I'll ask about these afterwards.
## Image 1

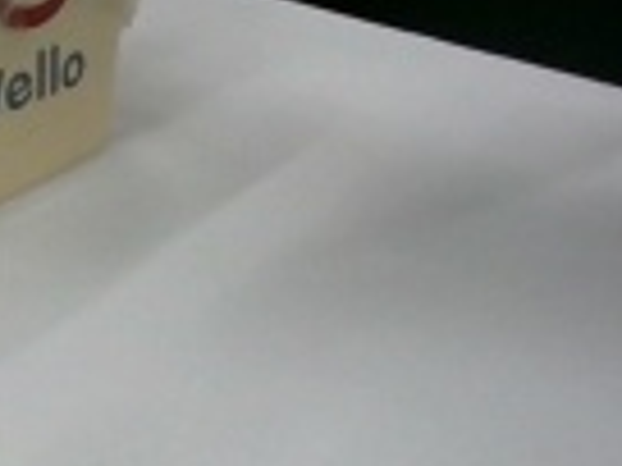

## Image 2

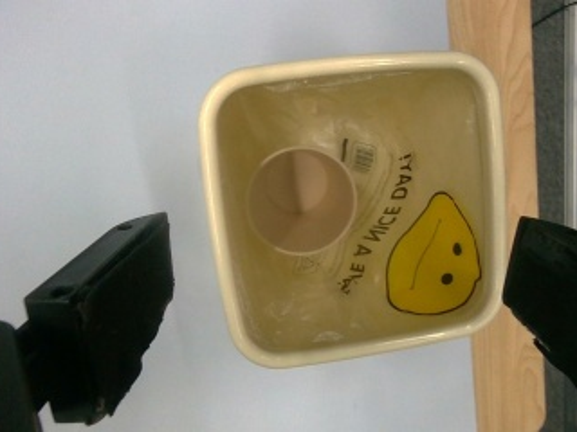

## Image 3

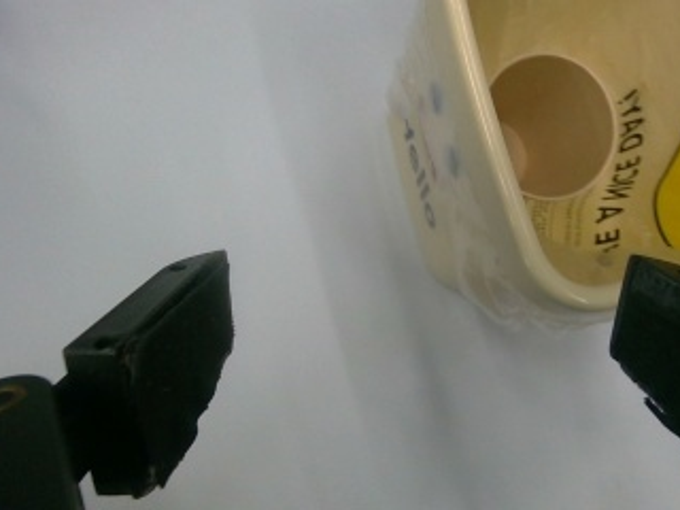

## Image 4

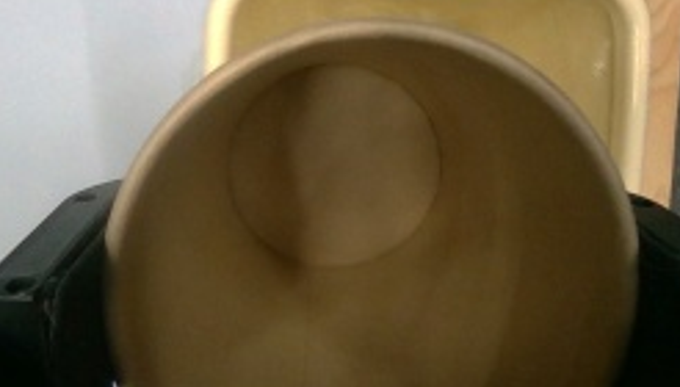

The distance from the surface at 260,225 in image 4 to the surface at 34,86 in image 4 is 22.0 cm.
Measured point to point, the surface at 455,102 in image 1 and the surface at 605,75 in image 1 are 15.0 cm apart.
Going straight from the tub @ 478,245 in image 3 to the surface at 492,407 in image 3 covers 15.6 cm.
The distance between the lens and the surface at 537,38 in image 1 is 67.9 cm.
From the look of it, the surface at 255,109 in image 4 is 14.7 cm from the camera.
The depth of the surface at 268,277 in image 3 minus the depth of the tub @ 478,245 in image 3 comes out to 10.6 cm.
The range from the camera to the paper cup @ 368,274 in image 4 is 16.3 cm.
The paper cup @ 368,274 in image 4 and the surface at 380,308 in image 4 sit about 1.7 cm from each other.
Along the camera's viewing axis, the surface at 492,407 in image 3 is 29.2 cm out.
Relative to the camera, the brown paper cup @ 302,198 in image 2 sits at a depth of 33.6 cm.
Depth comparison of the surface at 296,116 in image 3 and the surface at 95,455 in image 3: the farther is the surface at 296,116 in image 3.
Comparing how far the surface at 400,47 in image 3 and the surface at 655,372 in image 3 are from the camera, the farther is the surface at 400,47 in image 3.
